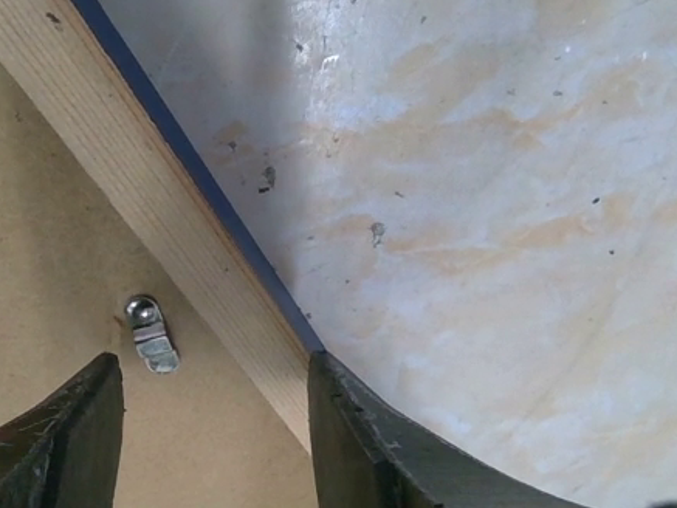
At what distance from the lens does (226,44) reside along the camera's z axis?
0.407 feet

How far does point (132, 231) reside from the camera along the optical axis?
0.131 meters

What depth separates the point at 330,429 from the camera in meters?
0.116

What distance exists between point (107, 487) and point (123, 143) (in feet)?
0.208

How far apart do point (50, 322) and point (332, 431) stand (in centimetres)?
6.7

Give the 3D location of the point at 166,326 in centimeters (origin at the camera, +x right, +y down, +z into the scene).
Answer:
(-3.9, 1.6, 14.7)

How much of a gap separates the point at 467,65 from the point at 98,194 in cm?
7.7

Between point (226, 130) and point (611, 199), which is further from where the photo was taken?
point (611, 199)

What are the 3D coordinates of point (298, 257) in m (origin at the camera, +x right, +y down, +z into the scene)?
(-0.010, 0.001, 0.156)

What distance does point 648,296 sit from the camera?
0.623 feet

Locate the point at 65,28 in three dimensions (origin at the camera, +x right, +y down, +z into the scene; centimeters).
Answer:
(-4.0, -3.4, 9.5)

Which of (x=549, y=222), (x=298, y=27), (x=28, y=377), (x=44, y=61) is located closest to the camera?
(x=44, y=61)

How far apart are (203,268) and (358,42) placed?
52 millimetres

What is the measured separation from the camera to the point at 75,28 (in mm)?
95

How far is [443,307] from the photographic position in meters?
0.176

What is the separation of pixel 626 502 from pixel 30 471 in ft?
0.759

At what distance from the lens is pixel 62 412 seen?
0.320ft

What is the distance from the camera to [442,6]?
0.130m

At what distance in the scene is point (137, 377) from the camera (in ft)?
0.503

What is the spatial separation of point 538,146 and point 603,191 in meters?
0.023

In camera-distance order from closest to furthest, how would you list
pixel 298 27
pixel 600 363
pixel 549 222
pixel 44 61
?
1. pixel 44 61
2. pixel 298 27
3. pixel 549 222
4. pixel 600 363

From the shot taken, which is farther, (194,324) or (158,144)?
(194,324)
